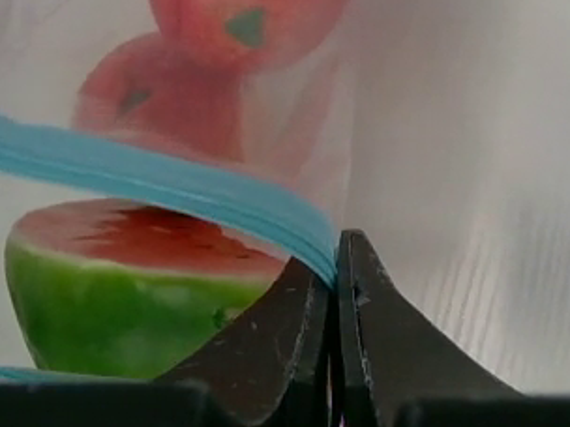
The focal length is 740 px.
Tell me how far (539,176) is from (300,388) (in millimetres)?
202

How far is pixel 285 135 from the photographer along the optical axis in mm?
285

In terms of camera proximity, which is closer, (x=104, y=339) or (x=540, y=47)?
(x=104, y=339)

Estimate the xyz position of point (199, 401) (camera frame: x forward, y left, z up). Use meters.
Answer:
(0.036, 0.004, -0.009)

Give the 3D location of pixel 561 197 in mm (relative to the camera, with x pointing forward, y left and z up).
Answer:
(252, -98, 5)

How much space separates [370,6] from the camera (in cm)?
28.1

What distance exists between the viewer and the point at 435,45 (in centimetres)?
27.1

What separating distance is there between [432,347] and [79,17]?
0.30 metres

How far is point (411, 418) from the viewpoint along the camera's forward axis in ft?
0.12

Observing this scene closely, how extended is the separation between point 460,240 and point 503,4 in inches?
3.50

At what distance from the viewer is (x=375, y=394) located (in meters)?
0.07

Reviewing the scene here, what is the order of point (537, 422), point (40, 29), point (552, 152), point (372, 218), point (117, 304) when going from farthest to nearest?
point (40, 29) → point (372, 218) → point (552, 152) → point (117, 304) → point (537, 422)

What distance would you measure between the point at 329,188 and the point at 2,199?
164 millimetres

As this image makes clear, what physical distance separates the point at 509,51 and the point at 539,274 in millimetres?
81

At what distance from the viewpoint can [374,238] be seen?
0.923 feet

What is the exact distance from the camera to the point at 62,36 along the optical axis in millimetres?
345

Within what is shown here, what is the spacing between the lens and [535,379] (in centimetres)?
25.7

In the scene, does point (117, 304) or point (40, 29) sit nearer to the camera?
point (117, 304)

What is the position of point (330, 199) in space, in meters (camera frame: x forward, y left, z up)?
(0.285, -0.018, 0.006)

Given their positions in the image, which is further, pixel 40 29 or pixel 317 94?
pixel 40 29

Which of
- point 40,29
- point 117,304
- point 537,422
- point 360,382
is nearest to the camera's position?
point 537,422

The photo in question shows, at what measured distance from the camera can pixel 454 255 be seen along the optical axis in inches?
10.57

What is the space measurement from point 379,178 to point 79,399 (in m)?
0.25
